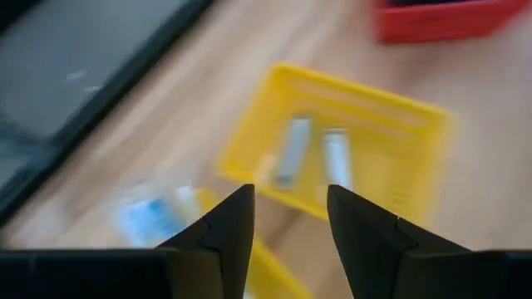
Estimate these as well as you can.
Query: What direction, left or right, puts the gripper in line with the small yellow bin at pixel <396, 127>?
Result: right
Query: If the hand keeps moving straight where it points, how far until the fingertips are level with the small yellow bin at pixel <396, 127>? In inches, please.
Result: 5.3 in
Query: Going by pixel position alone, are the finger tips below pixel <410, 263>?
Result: no
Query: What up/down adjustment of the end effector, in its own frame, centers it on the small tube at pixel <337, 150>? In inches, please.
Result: down: 1.1 in
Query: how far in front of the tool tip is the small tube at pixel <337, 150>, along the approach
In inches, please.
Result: 5.4 in
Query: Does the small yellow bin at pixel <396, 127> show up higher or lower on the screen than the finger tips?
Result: higher
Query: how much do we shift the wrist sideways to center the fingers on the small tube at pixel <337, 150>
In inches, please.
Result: right: 2.1 in
